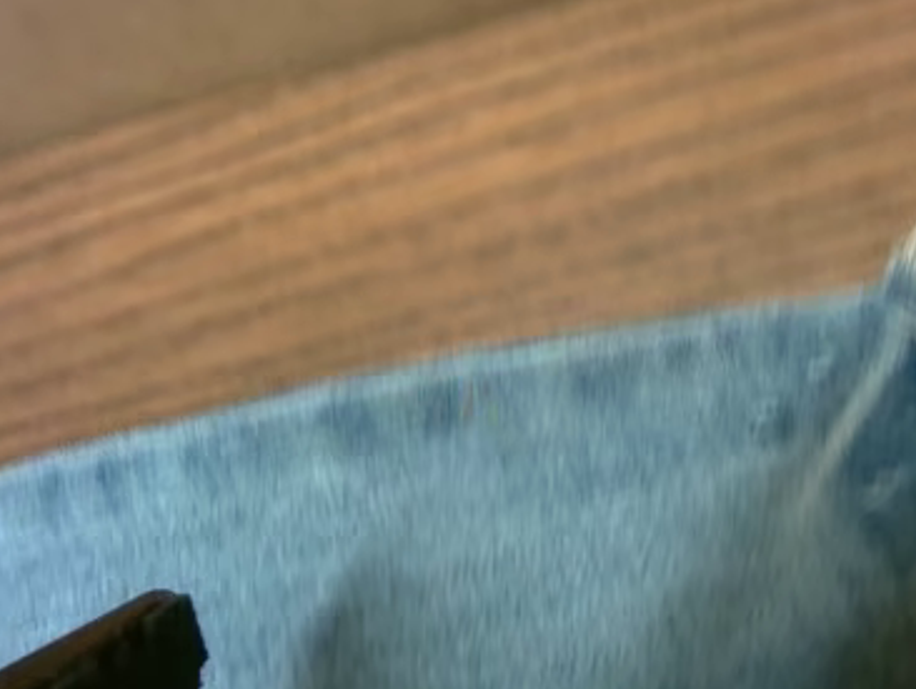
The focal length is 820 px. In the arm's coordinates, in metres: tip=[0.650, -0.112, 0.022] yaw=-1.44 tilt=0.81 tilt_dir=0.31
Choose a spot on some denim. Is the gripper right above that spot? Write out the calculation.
Denim: pixel (546, 567)
Going straight down, the gripper lands at: (601, 643)
Gap right in the image ≈ -0.009 m
Gap up in the image ≈ 0.010 m
Image right, in the arm's axes = (cos(yaw), sin(yaw)) = (cos(-1.44), sin(-1.44)) = (0.130, -0.991)
Image up, in the arm's axes = (-sin(yaw), cos(yaw)) = (0.991, 0.130)
Move = gap right * image right + gap up * image up = -0.009 * (0.130, -0.991) + 0.010 * (0.991, 0.130) = (0.009, 0.010) m
New position = tip + move = (0.650, -0.112) + (0.009, 0.010) = (0.659, -0.102) m
Distance to move = sqrt(0.009^2 + 0.010^2) = 0.013 m
Lined up (within 0.02 m)? 0.013 < 0.02, so yes
